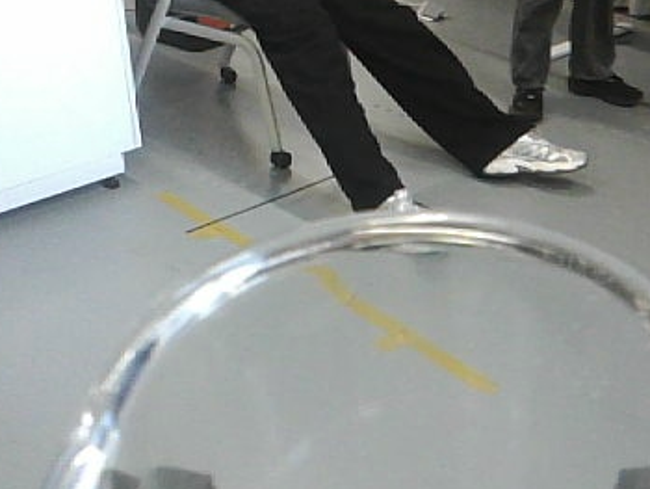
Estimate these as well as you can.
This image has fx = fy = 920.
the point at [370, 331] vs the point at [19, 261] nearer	The point at [370, 331].
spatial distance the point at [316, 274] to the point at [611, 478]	4.6 cm.
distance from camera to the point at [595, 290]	11.6 cm.
